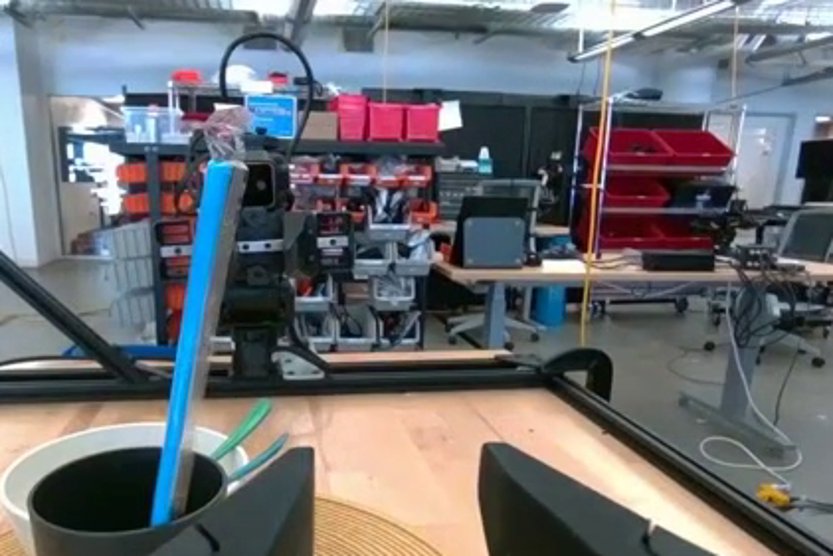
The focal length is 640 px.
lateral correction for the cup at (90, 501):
116 millimetres to the left
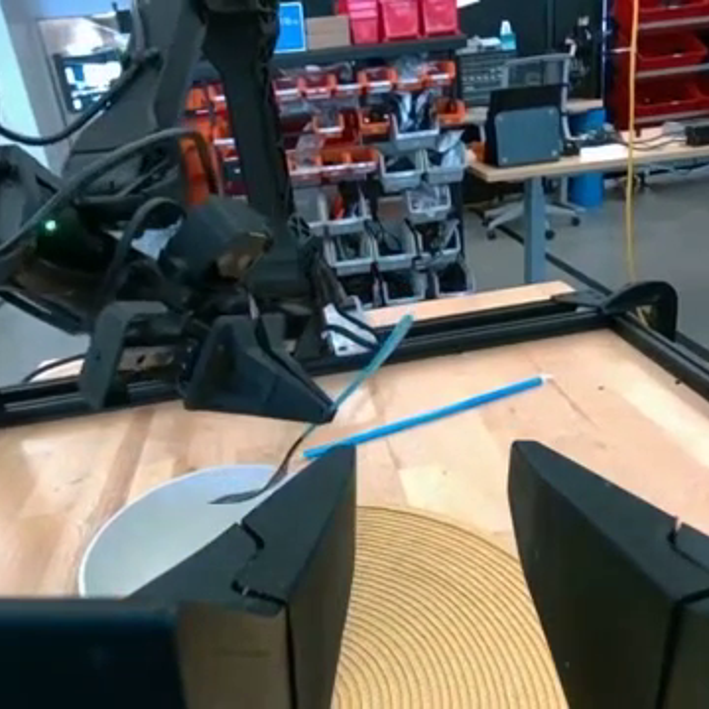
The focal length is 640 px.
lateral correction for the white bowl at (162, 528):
152 millimetres to the left
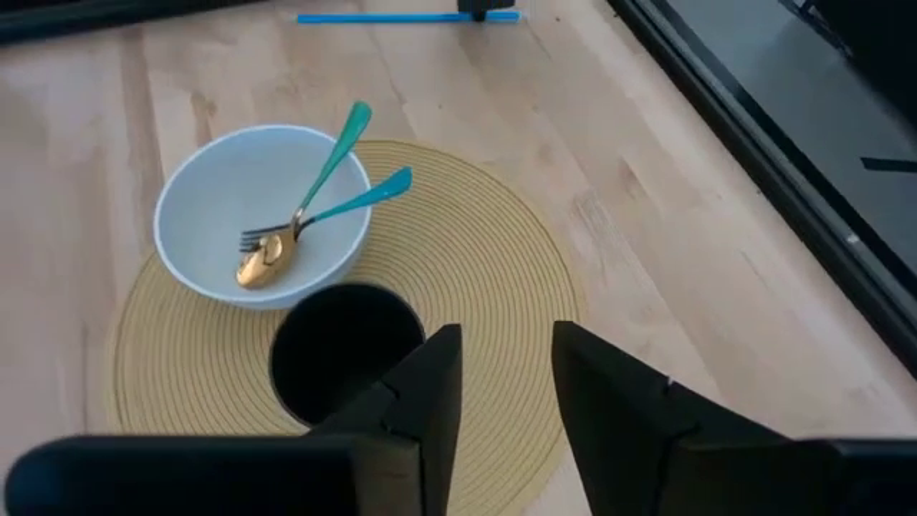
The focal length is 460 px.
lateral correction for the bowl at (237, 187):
191 millimetres to the left
